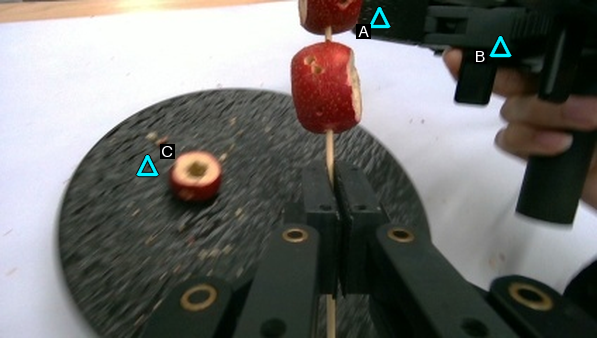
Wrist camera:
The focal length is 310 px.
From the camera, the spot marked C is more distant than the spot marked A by 1.2 in.
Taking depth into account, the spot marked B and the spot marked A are 2.4 in apart.
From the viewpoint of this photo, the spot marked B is 5.8 in away.
